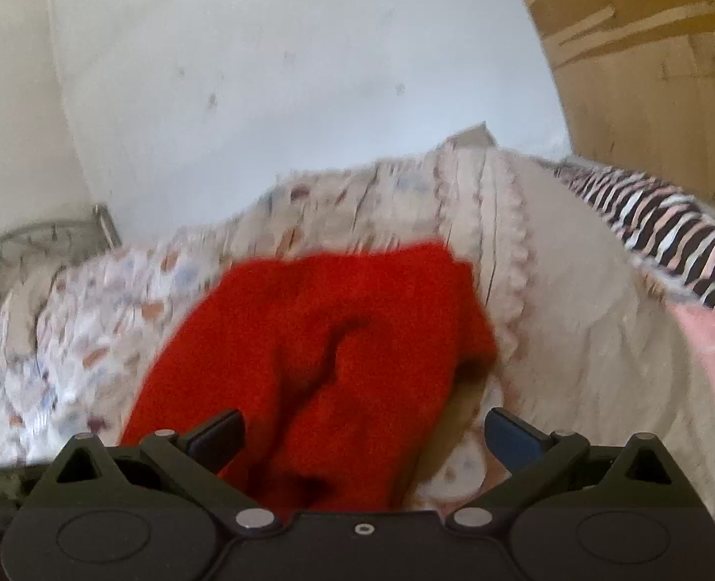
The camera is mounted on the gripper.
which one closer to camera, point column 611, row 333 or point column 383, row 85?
Point column 611, row 333.
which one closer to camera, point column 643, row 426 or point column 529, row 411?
Point column 643, row 426.
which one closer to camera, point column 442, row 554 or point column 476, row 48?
Point column 442, row 554.
